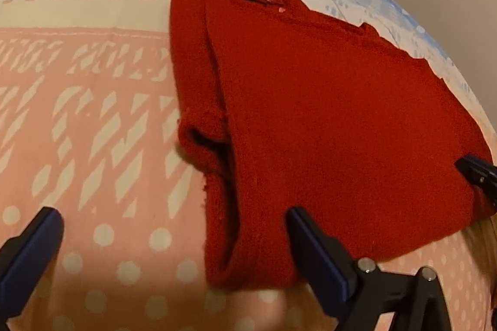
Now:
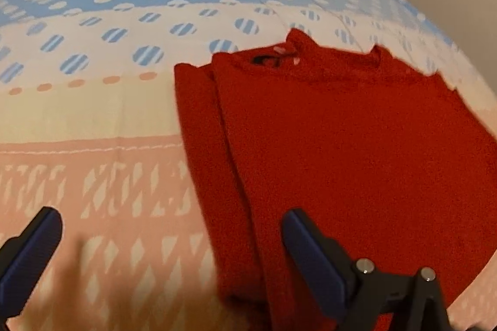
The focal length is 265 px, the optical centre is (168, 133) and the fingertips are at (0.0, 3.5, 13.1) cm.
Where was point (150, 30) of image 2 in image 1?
out of view
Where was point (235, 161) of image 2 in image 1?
[213, 50]
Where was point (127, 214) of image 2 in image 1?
[108, 75]
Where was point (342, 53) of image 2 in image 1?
[328, 17]
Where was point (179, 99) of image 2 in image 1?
[172, 9]
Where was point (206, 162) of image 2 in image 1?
[187, 50]
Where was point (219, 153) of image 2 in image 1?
[200, 45]
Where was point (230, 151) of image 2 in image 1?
[210, 45]
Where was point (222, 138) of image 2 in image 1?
[204, 37]
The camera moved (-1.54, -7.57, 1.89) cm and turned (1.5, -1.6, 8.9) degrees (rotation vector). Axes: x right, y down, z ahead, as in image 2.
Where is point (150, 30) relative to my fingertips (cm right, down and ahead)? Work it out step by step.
Match in image 1: out of view, so can't triangulate
Depth by eye ≈ 27.5 cm
Right of the camera ≈ -2.0 cm
Down from the camera ≈ -11.2 cm
From the fingertips = (right, down, depth) − fingertips = (-2.0, -11.2, 27.5) − (0.0, 3.5, 13.1) = (-2.0, -14.7, 14.4) cm
Would closing now pinch that exact spot? no
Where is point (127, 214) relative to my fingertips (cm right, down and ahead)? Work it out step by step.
Match in image 1: (108, 75)
Lens distortion: small
With the camera's turn undone = (108, 75) rotated by (-1.5, 1.6, -8.9) degrees = (108, 92)
Disparity in y = 92 − 214 = -122 px
Pixels from centre = 92 − 133 = -41 px
Depth = (focal length × move down − pixels from centre × move ahead) ÷ disparity = (265 × (-7.57) − (-41) × 1.89) ÷ (-122) = (-2006.05 − (-77.49)) ÷ (-122) = -1928.56 ÷ (-122) = 15.8 cm
Right of the camera ≈ -2.6 cm
Down from the camera ≈ 5.1 cm
From the fingertips = (right, down, depth) − fingertips = (-2.6, 5.1, 15.8) − (0.0, 3.5, 13.1) = (-2.6, 1.6, 2.7) cm
Would closing now pinch that exact spot? no
